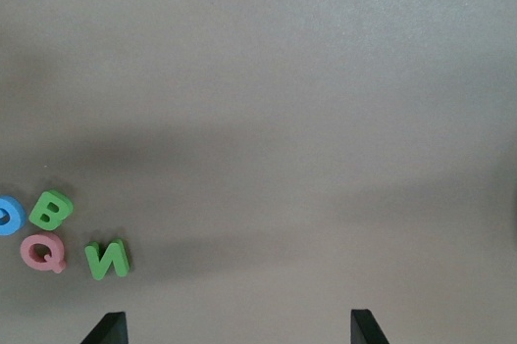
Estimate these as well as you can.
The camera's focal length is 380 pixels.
Input: how far is the small green foam letter at [115, 256] in front of gripper along the direction its pointing
In centimetres, please. Answer in JSON.
Output: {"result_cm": 14.6}
Input: how far left or right do the fingers have to go to be in line with the small green foam letter at [115, 256]
In centimetres, please. Answer in JSON. Use signs: + is right.
Output: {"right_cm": -11.0}
